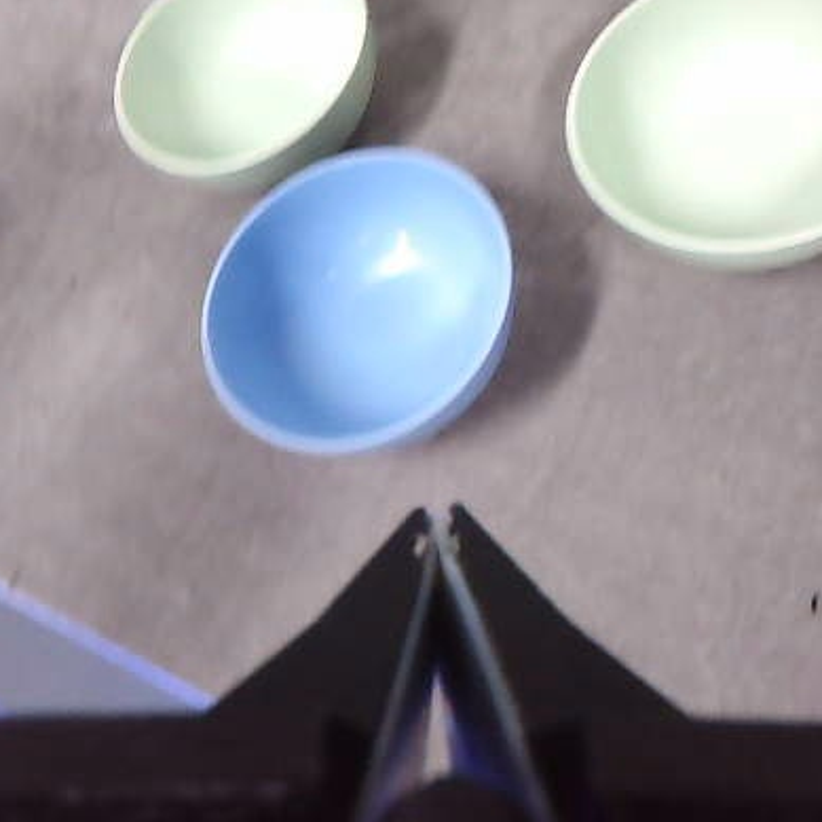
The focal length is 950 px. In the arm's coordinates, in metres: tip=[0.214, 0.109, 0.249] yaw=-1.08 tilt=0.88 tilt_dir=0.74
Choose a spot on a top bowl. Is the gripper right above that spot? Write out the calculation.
Top bowl: pixel (757, 106)
Where the gripper would land: (626, 723)
Gap right in the image: about 0.079 m
Gap up in the image: about 0.247 m
Image right, in the arm's axes = (cos(yaw), sin(yaw)) = (cos(-1.08), sin(-1.08)) = (0.471, -0.882)
Image up, in the arm's axes = (-sin(yaw), cos(yaw)) = (0.882, 0.471)
Move = gap right * image right + gap up * image up = 0.079 * (0.471, -0.882) + 0.247 * (0.882, 0.471) = (0.255, 0.047) m
Goal = tip + move = (0.214, 0.109) + (0.255, 0.047) = (0.469, 0.156) m
Distance to move = sqrt(0.255^2 + 0.047^2) = 0.259 m
Lined up (within 0.02 m)? 0.259 >= 0.02, so no
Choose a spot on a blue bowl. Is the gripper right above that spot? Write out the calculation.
Blue bowl: pixel (360, 292)
Where the gripper would land: (626, 723)
Gap right in the image: about -0.108 m
Gap up in the image: about 0.190 m
Image right, in the arm's axes = (cos(yaw), sin(yaw)) = (cos(-1.08), sin(-1.08)) = (0.471, -0.882)
Image up, in the arm's axes = (-sin(yaw), cos(yaw)) = (0.882, 0.471)
Move = gap right * image right + gap up * image up = -0.108 * (0.471, -0.882) + 0.190 * (0.882, 0.471) = (0.117, 0.185) m
Goal = tip + move = (0.214, 0.109) + (0.117, 0.185) = (0.331, 0.294) m
Distance to move = sqrt(0.117^2 + 0.185^2) = 0.219 m
Lined up (within 0.02 m)? 0.219 >= 0.02, so no
